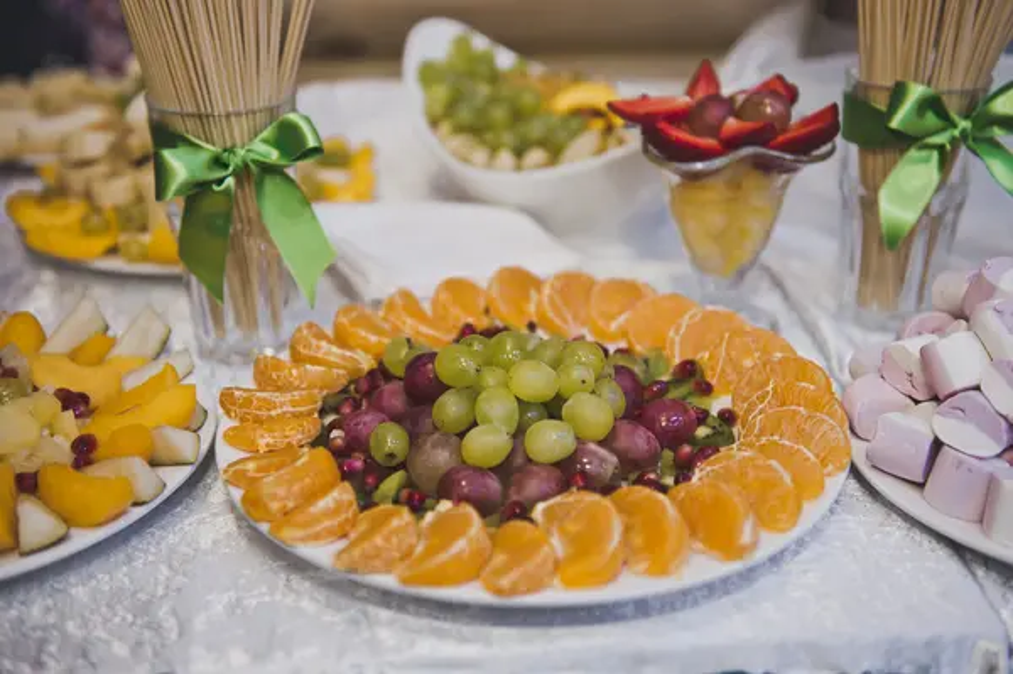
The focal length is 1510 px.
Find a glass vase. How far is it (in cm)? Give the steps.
Pixel: (247, 252)
Endpoints: (223, 114), (250, 360)
Size in pixels = sqrt((250 - 223)**2 + (360 - 114)**2) = 247 px
True size ~ 14.7 cm
Distance = focal length * true size / size in pixels = 1510 * 14.7 / 247 = 89.9 cm
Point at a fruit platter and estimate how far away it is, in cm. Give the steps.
Pixel: (536, 440)
Endpoints: (216, 450), (850, 445)
Size in pixels = sqrt((850 - 216)**2 + (450 - 445)**2) = 634 px
True size ~ 31.6 cm
Distance = focal length * true size / size in pixels = 1510 * 31.6 / 634 = 75.3 cm
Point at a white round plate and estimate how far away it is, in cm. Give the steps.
Pixel: (554, 595)
Endpoints: (235, 509), (797, 539)
Size in pixels = sqrt((797 - 235)**2 + (539 - 509)**2) = 563 px
True size ~ 25.6 cm
Distance = focal length * true size / size in pixels = 1510 * 25.6 / 563 = 68.7 cm
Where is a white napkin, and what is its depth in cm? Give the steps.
Pixel: (434, 245)
Endpoints: (330, 239), (579, 259)
Size in pixels = sqrt((579 - 330)**2 + (259 - 239)**2) = 250 px
True size ~ 16.9 cm
Distance = focal length * true size / size in pixels = 1510 * 16.9 / 250 = 102.1 cm
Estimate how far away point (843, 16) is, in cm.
126.1
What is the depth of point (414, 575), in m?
0.69
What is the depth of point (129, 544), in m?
0.75
